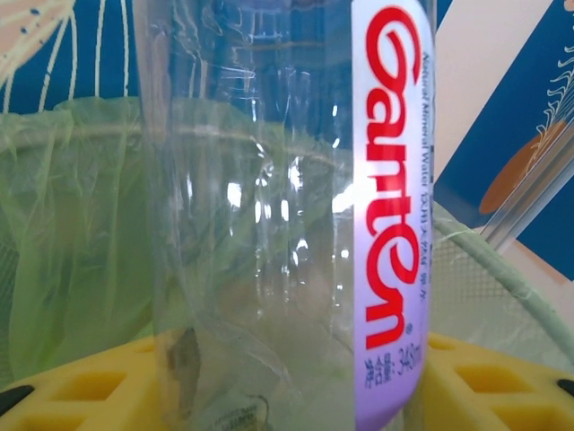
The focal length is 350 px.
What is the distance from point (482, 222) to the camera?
0.565m

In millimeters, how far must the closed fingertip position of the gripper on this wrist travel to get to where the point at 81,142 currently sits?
126

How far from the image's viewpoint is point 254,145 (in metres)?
0.062

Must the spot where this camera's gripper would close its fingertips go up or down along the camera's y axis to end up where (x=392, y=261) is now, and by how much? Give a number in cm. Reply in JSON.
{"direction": "up", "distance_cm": 2.7}

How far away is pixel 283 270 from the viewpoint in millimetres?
61

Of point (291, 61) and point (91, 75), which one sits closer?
point (291, 61)

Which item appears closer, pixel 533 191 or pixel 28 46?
pixel 28 46

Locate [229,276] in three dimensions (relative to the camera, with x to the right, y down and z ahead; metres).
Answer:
(-0.010, 0.011, 0.062)

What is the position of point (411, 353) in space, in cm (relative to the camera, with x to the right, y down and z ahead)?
(2.2, 2.5, 6.4)

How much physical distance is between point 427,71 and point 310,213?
0.109 ft

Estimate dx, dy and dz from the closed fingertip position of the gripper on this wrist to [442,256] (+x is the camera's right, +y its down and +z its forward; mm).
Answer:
(95, -9, 126)

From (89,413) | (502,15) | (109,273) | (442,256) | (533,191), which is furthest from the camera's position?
(533,191)

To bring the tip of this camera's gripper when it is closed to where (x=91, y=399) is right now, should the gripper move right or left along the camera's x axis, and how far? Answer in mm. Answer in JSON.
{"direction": "left", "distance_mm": 39}

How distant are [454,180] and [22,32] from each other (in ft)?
1.330

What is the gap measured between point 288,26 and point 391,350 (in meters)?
0.059

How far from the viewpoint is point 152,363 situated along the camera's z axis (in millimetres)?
71

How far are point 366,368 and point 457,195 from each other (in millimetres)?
436

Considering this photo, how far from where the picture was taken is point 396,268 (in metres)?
0.061

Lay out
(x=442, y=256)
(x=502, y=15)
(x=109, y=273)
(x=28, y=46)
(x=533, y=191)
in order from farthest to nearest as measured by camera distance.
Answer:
(x=533, y=191)
(x=502, y=15)
(x=442, y=256)
(x=109, y=273)
(x=28, y=46)

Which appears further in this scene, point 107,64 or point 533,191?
point 533,191

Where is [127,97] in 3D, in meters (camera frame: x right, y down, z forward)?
(-0.076, -0.056, 0.166)

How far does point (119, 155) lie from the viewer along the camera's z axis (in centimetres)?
15.9

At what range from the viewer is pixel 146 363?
72mm

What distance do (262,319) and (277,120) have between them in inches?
1.35

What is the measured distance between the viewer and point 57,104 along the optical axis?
154 mm

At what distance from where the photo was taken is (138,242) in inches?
6.84

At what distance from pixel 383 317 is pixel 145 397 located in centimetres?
4.4
